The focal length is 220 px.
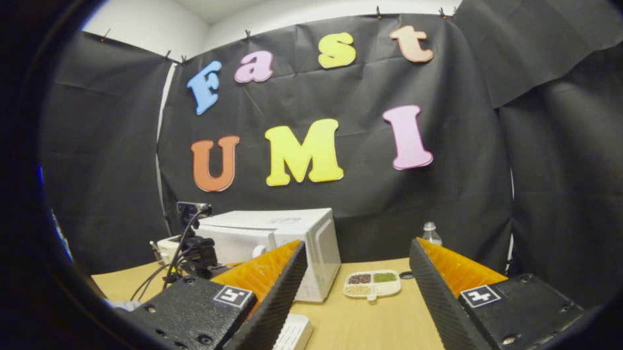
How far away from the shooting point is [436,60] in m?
0.696

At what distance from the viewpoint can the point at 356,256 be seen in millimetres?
798

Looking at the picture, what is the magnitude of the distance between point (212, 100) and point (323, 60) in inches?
25.09

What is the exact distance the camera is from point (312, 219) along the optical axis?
580mm

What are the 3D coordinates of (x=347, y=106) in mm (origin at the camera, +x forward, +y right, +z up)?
(866, 149, 335)

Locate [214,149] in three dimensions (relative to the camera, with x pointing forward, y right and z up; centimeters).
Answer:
(99.0, -49.8, 13.5)

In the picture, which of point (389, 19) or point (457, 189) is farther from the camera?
point (389, 19)

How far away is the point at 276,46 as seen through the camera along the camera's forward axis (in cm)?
97.0

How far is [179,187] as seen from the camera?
3.105 feet

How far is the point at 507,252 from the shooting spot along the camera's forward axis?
556 mm

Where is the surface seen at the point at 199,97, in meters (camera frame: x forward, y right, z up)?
(1.023, -0.673, 0.472)

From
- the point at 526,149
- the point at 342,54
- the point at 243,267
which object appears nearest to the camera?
the point at 243,267

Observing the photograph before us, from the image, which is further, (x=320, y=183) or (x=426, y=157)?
(x=320, y=183)

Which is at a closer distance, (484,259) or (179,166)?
(484,259)

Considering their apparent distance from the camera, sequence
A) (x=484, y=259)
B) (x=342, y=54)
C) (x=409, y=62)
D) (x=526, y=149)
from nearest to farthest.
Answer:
(x=526, y=149) < (x=484, y=259) < (x=409, y=62) < (x=342, y=54)

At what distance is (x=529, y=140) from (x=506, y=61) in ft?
1.182

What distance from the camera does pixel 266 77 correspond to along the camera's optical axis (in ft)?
3.168

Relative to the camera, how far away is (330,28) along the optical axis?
2.910ft

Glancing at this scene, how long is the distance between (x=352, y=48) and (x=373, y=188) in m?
0.761

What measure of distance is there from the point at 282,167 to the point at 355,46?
75.2 cm

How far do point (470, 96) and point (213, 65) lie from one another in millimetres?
1381

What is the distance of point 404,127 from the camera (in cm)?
76.5

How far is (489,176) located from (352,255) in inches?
26.01
